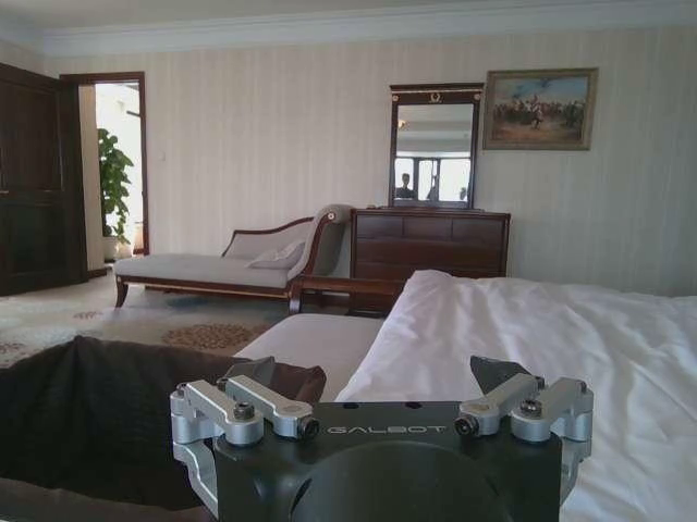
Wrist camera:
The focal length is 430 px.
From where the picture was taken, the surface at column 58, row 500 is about 331 millimetres away.
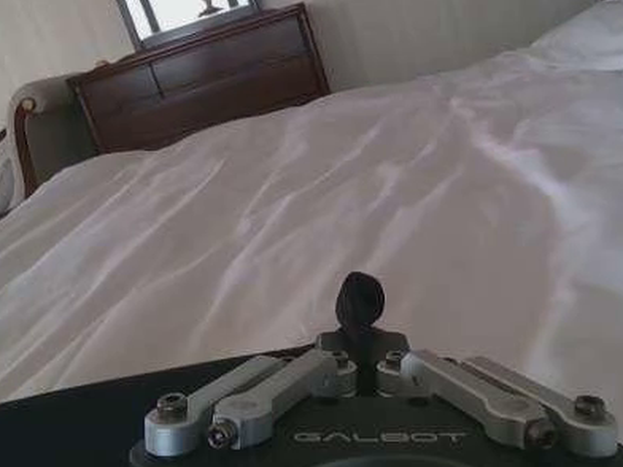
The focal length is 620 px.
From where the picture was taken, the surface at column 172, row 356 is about 435 millimetres away.
